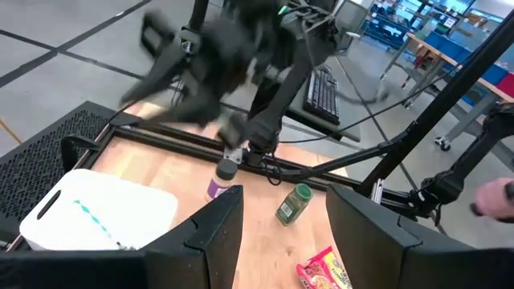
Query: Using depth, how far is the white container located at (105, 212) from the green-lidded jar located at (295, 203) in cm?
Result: About 37.9 cm, straight-line.
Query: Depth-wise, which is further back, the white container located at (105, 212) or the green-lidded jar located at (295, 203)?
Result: The green-lidded jar lies farther out.
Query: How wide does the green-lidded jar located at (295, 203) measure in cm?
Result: Approximately 4.9 cm.
